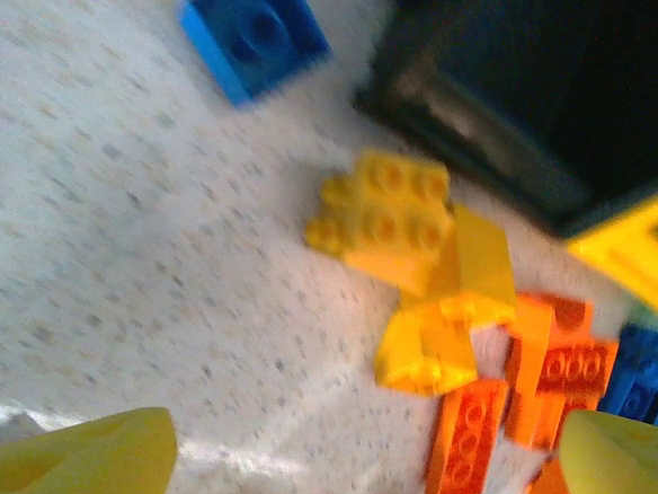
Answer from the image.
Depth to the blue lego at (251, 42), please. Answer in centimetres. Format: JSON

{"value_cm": 13.0}

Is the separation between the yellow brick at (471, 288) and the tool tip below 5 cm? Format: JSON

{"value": false}

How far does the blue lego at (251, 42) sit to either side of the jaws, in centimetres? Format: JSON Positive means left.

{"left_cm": 3.5}

